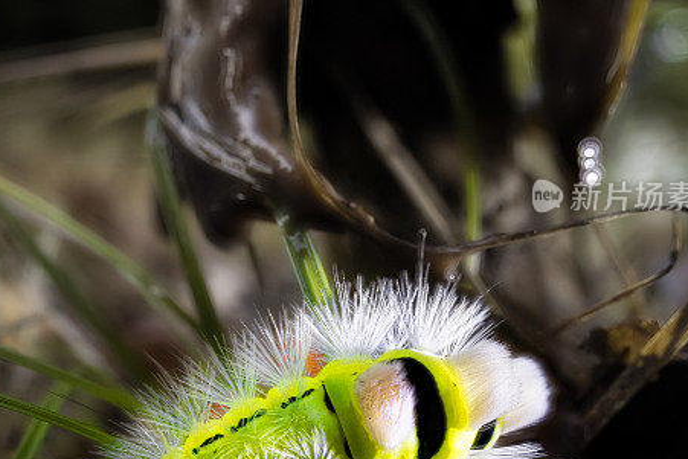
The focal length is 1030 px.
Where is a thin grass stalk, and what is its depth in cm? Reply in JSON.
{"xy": [183, 237], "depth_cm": 9.3}
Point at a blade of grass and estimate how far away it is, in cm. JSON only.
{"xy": [458, 110], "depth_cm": 9.9}
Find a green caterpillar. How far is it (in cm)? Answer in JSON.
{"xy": [325, 450], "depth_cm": 6.8}
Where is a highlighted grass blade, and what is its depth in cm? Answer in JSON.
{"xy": [305, 263], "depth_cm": 8.1}
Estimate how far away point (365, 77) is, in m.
0.11
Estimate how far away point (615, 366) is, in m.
0.08
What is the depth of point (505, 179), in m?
0.12
